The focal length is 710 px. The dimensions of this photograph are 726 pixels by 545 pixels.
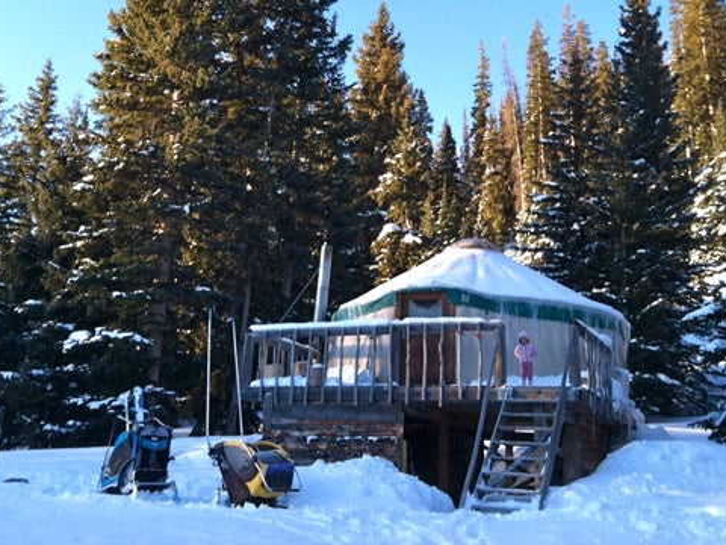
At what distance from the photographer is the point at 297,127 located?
23330 mm

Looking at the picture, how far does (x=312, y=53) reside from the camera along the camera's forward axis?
79.1 ft

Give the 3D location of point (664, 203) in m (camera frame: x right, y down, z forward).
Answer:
(9.24, -2.11, 21.54)

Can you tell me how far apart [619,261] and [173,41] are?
14007mm

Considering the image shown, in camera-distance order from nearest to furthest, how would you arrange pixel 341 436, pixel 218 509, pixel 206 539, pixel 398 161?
pixel 206 539, pixel 218 509, pixel 341 436, pixel 398 161

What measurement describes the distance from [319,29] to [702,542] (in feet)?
73.3

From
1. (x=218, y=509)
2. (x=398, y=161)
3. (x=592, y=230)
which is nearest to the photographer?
(x=218, y=509)

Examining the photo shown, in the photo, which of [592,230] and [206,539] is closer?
[206,539]

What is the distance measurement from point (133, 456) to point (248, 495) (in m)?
1.48

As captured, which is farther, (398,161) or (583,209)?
(398,161)

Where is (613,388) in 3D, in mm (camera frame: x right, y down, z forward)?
(4576, 2115, 12872)

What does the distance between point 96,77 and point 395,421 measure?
1532 centimetres

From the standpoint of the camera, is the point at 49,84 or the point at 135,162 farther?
the point at 49,84

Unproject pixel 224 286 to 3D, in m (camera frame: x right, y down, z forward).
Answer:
(-4.07, 0.42, 20.78)

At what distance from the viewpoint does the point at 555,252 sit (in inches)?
900

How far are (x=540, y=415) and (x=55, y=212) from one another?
16.7 m

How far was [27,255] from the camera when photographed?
69.9 ft

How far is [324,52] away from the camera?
24.8 m

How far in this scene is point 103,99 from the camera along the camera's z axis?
19.4 meters

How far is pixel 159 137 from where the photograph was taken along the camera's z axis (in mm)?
19465

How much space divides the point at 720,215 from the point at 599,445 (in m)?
7.54

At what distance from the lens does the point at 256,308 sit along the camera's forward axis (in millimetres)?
23480

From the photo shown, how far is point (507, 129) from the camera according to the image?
182 ft
